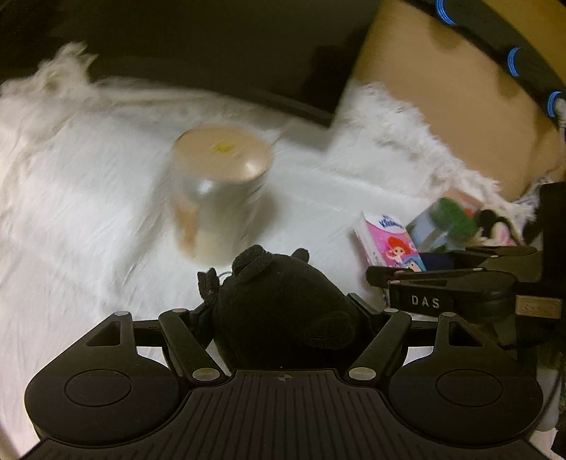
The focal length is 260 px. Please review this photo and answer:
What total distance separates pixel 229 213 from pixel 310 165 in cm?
21.1

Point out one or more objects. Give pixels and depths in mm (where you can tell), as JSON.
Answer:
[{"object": "black plush toy", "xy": [279, 311], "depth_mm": 108}, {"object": "tall clear canister", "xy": [219, 191]}, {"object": "green-lidded jar", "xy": [443, 220], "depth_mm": 262}]

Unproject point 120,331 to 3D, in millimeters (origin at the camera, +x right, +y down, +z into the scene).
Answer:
(-56, 32, 74)

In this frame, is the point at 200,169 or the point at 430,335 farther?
the point at 200,169

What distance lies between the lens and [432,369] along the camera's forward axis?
0.057 metres

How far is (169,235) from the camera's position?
0.768 feet

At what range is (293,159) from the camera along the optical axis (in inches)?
14.13

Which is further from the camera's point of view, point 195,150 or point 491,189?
point 491,189

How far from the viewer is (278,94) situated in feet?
0.901

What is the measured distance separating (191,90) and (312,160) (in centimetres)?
19.7

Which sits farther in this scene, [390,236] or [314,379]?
[390,236]

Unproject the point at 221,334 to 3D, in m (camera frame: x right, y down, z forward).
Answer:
(-0.028, 0.043, 0.107)

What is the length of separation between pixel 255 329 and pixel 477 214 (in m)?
0.436

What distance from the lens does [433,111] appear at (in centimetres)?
36.3

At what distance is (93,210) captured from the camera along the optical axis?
0.649 ft

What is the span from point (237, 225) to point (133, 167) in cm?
13.1

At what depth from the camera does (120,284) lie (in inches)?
7.39

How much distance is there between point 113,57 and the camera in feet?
0.820
